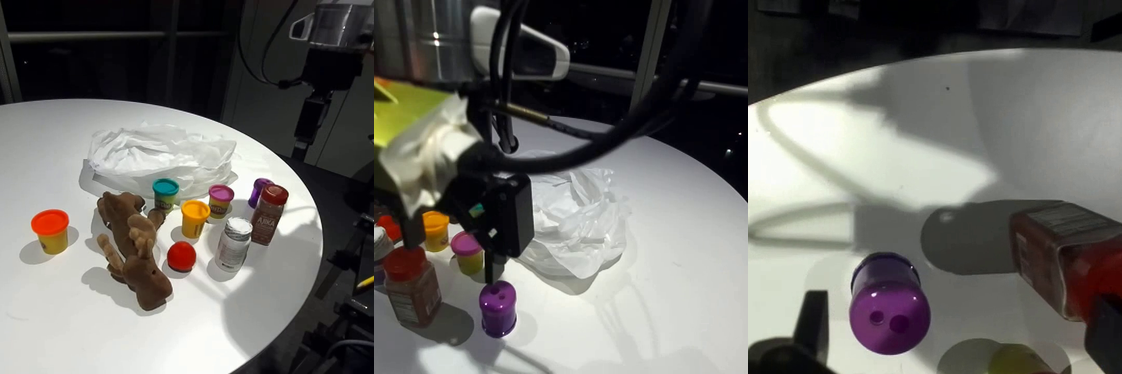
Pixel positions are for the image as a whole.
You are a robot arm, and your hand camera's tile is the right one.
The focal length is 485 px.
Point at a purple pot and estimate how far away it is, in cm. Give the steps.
Position in the image: (888, 310)
Edges: (849, 303), (928, 303)
Apparent span = 928 − 849 = 79 px
True span ≈ 4.1 cm
Distance from the camera = focal length × true span / apparent span = 485 × 4.1 / 79 = 25.2 cm
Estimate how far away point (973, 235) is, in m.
0.313
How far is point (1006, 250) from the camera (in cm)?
31.5
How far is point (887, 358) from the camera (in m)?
0.336
